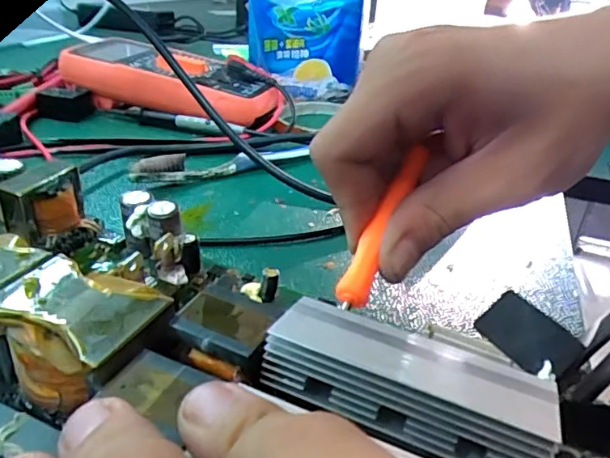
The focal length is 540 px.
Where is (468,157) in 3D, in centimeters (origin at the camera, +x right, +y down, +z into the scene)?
(5.5, -2.4, 18.0)

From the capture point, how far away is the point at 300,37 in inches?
17.64

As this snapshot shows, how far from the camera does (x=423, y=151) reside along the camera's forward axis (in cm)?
18.1

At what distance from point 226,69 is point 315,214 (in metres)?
0.197

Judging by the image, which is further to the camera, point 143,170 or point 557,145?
point 143,170

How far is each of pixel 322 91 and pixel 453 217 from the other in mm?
303

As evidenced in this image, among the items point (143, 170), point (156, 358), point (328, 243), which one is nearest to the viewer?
point (156, 358)

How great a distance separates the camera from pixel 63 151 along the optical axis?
13.76 inches

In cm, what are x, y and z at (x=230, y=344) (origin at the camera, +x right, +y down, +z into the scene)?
(-1.9, 2.9, 13.4)

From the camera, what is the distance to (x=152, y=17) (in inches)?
31.07

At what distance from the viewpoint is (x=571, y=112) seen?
17.3cm

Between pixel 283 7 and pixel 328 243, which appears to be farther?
pixel 283 7

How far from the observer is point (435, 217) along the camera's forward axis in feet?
0.609

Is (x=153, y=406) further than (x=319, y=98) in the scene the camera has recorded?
No

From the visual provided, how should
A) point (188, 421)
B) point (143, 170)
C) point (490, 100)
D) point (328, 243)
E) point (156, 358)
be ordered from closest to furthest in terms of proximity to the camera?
point (188, 421) → point (156, 358) → point (490, 100) → point (328, 243) → point (143, 170)

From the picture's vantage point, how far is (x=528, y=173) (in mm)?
178

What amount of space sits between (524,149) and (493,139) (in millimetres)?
10

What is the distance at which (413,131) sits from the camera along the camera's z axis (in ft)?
0.579

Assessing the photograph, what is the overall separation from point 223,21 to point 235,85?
0.799 meters

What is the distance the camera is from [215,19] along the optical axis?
112.8 cm

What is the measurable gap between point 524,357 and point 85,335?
11.0cm

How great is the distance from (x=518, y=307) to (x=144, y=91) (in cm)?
35.1

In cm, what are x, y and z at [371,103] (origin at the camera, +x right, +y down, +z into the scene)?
(2.2, -4.0, 17.3)
